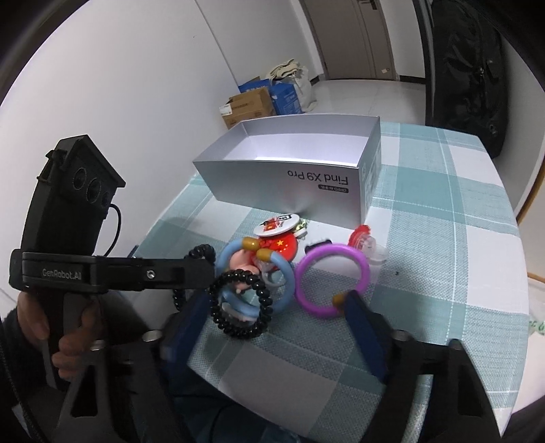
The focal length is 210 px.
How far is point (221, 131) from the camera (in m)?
1.131
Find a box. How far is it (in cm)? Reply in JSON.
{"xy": [315, 166], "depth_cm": 13.6}
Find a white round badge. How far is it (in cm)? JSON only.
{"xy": [282, 223], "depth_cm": 17.4}
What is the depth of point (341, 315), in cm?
12.8
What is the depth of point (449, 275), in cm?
11.3
